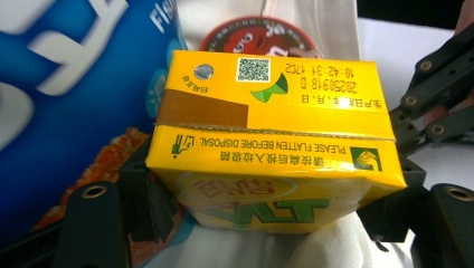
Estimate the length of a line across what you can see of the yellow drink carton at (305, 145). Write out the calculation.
Physical size ≈ 5.6 cm
Endpoints: (152, 137), (396, 151)
Size in pixels = √((396 - 152)² + (151 - 137)²) = 244 px
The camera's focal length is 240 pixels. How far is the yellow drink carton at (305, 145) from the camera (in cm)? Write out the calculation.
Depth = focal length × physical size / size in pixels = 240 × 5.6 / 244 = 5.5 cm
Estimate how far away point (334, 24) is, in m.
0.146
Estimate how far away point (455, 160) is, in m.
0.181
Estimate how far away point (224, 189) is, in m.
0.065
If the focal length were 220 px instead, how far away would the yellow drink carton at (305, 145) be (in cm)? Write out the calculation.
Depth = focal length × physical size / size in pixels = 220 × 5.6 / 244 = 5.0 cm
